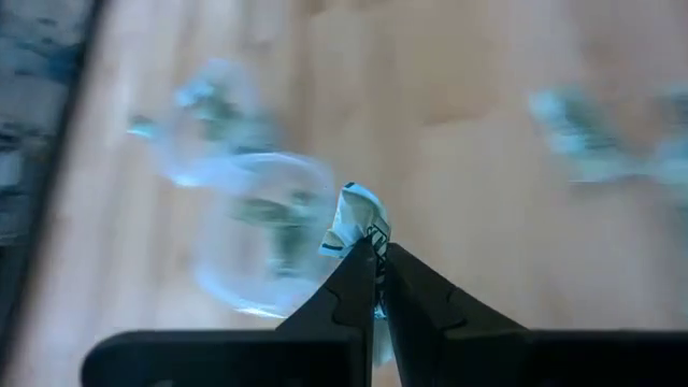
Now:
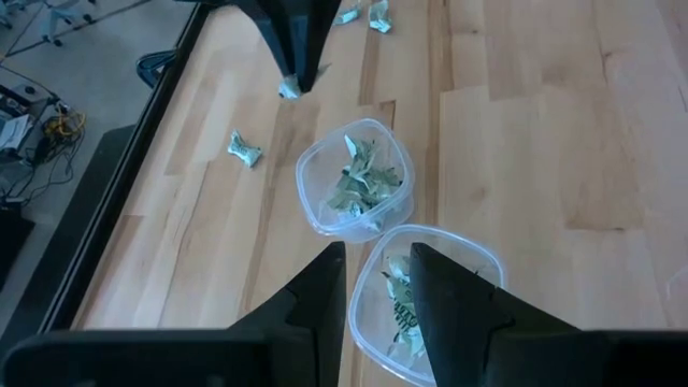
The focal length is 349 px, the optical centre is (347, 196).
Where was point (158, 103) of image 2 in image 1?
[67, 100]
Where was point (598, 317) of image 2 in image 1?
[456, 214]
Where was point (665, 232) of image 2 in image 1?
[518, 108]
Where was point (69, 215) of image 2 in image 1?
hidden
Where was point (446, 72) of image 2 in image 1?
out of view
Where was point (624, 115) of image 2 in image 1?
out of view
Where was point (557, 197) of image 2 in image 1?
[417, 98]
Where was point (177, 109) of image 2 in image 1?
[87, 101]
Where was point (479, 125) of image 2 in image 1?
[345, 41]
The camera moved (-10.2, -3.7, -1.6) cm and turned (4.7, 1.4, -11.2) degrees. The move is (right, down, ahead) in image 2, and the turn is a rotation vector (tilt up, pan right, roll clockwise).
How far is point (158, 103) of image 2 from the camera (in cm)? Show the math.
Match in image 1: (67, 100)
Lens distortion: small
Without the rotation = (67, 100) rotated by (-4.7, -1.4, 11.2) degrees = (81, 76)
Parallax in x = 81 - 158 = -77 px
Pixels from centre = 81 - 347 = -266 px
Depth = (focal length * move right - pixels from centre * move ahead) / parallax = (349 * (-10.2) - (-266) * (-1.6)) / (-77) = (-3559.8 - 425.6) / (-77) = -3985.4 / (-77) = 51.8 cm
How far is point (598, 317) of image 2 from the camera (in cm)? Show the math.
Match in image 1: (456, 214)
Lens distortion: small
Without the rotation = (456, 214) rotated by (-4.7, -1.4, 11.2) degrees = (439, 263)
Parallax in x = 439 - 598 = -159 px
Pixels from centre = 439 - 347 = 92 px
Depth = (focal length * move right - pixels from centre * move ahead) / parallax = (349 * (-10.2) - 92 * (-1.6)) / (-159) = (-3559.8 - (-147.2)) / (-159) = -3412.6 / (-159) = 21.5 cm
